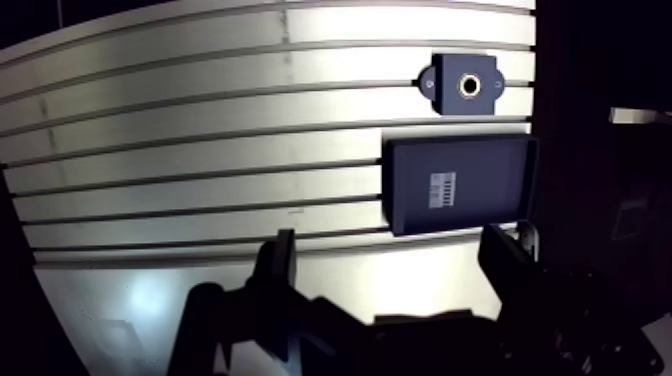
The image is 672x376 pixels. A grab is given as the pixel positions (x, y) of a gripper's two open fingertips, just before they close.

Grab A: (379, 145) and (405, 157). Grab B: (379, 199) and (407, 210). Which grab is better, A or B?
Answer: A

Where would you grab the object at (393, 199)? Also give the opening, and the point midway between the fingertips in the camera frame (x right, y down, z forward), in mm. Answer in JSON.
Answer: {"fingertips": [[438, 127], [456, 148]], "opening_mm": 39, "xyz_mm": [161, -69, 469]}

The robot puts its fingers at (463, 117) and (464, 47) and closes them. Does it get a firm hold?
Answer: Yes

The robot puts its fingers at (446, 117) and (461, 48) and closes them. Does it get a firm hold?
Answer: Yes

